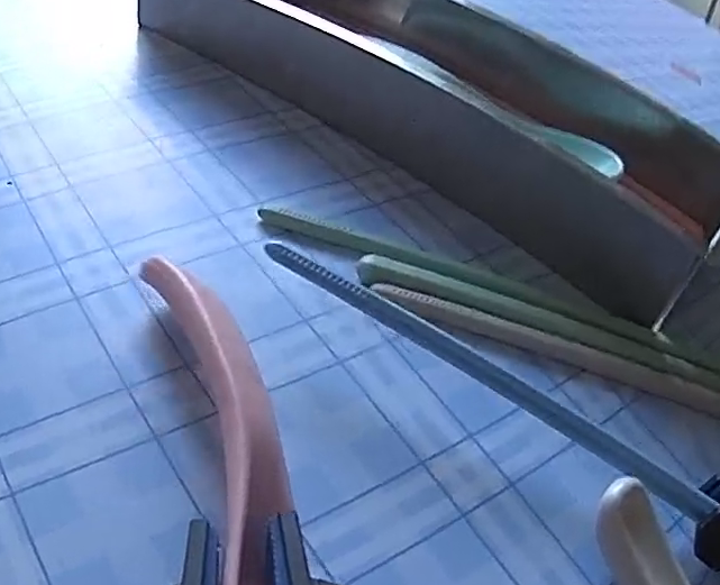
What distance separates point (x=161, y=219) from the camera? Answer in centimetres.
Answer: 20.5 centimetres.
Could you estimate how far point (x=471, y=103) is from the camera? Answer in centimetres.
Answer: About 21.3 centimetres.
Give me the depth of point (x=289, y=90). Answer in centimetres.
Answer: Approximately 27.1 centimetres.
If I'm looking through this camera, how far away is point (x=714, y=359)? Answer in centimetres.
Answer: 20.4 centimetres or so.
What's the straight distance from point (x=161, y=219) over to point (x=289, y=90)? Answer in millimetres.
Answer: Estimated: 94 millimetres.
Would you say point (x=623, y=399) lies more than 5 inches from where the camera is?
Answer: yes
